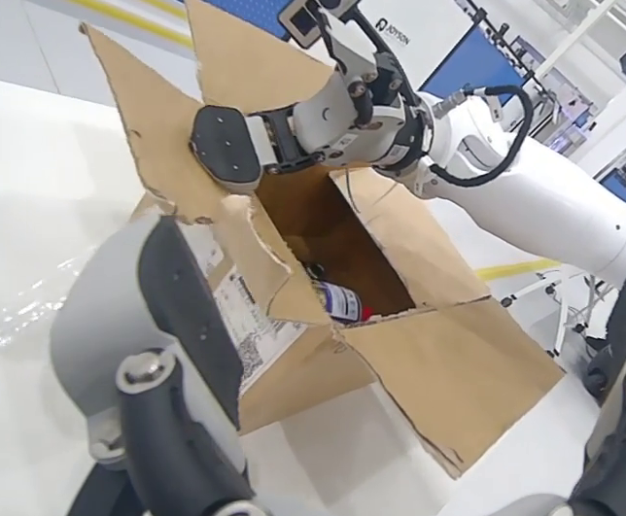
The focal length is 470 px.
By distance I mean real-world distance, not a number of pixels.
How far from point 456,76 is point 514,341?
145.92 inches

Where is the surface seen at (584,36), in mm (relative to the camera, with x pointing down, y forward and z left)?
(-3232, 5916, -3887)

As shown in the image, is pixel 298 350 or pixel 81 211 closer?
pixel 298 350

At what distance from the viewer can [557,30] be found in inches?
233.70

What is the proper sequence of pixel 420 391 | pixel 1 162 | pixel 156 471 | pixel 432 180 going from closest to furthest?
pixel 156 471, pixel 420 391, pixel 432 180, pixel 1 162

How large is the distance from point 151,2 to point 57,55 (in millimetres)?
834

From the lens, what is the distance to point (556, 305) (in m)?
3.238

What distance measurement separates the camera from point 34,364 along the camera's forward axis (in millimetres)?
372

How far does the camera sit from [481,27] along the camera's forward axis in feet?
10.736

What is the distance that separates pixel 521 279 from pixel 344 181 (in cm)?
303.9

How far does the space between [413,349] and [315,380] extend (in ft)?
0.342

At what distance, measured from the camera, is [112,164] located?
55.8cm

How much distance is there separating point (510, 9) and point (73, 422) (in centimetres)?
763.5

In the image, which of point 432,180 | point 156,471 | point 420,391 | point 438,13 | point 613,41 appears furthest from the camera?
point 613,41

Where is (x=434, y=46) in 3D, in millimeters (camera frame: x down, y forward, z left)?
(-1556, 3213, -875)

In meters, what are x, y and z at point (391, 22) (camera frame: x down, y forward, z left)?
(-1.529, 2.882, -0.492)

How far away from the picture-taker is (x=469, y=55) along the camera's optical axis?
11.420 ft

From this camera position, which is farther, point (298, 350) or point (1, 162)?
point (1, 162)

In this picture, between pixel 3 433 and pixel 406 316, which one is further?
pixel 406 316

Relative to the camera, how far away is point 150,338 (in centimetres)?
8.9

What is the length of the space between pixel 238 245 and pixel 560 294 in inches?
137.88

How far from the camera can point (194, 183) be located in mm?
295

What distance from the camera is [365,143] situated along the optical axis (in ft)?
1.061
